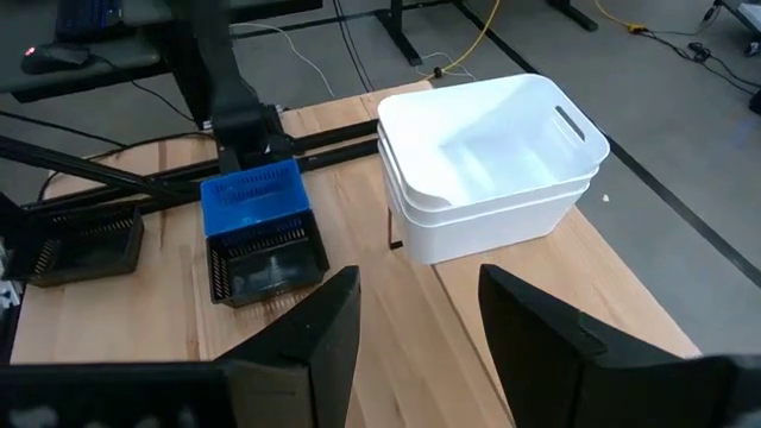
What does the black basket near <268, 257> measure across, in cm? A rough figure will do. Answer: 11 centimeters
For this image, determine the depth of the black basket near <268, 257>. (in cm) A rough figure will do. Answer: 60 centimeters
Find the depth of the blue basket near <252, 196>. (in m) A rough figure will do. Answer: 0.64 meters
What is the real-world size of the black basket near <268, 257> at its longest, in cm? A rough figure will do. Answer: 16 centimeters
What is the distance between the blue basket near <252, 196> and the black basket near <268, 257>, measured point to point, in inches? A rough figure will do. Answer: 4 inches
